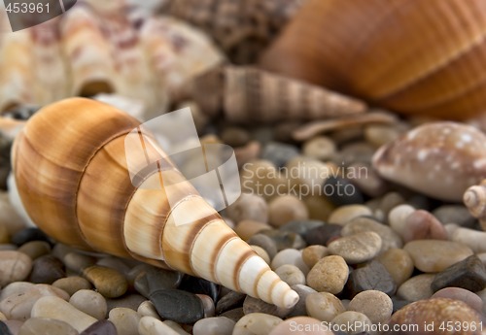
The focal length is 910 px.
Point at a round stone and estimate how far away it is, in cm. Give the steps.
Pixel: (435, 253)
Edge pixels: (405, 251), (472, 252)
Apparent size = sqrt((472 - 405)^2 + (252 - 251)^2) = 67 px
Real size ≈ 1.7 cm
Depth = focal length * real size / apparent size = 910 * 1.7 / 67 = 23.1 cm
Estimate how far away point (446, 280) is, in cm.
22.3
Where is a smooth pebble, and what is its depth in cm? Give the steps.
Pixel: (329, 275)
Edge pixels: (309, 285), (346, 264)
Apparent size = sqrt((346 - 309)^2 + (285 - 264)^2) = 43 px
Real size ≈ 1.1 cm
Depth = focal length * real size / apparent size = 910 * 1.1 / 43 = 23.3 cm
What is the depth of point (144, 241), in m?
0.22
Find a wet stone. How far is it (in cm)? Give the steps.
Pixel: (178, 305)
Edge pixels: (150, 297), (203, 314)
Apparent size = sqrt((203 - 150)^2 + (314 - 297)^2) = 56 px
Real size ≈ 1.3 cm
Depth = focal length * real size / apparent size = 910 * 1.3 / 56 = 21.1 cm
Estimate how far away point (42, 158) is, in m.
0.23
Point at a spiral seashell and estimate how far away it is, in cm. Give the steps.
Pixel: (126, 211)
Edge pixels: (21, 133), (294, 304)
Apparent size = sqrt((294 - 21)^2 + (304 - 133)^2) = 322 px
Real size ≈ 8.1 cm
Depth = focal length * real size / apparent size = 910 * 8.1 / 322 = 22.9 cm
